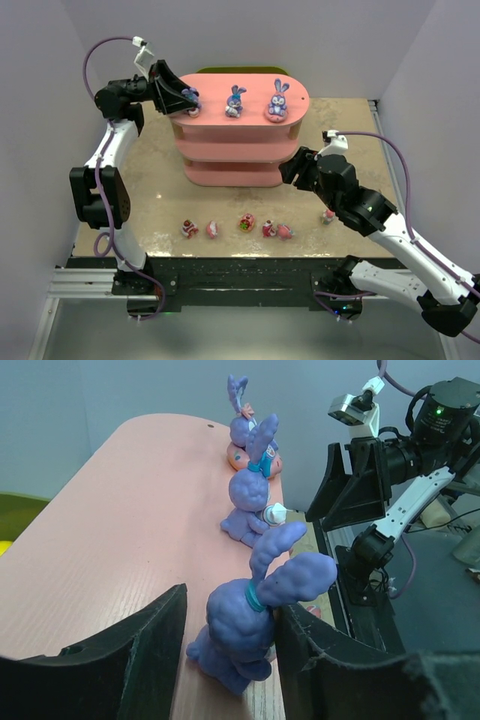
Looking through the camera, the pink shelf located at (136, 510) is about 221mm away.
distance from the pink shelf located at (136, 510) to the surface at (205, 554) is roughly 64mm
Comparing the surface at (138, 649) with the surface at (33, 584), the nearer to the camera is the surface at (138, 649).
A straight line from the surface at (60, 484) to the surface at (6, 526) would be 282mm long.
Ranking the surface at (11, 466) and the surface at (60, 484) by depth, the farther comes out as the surface at (60, 484).
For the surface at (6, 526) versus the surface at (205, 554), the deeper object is the surface at (6, 526).
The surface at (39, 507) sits 482mm from the camera.
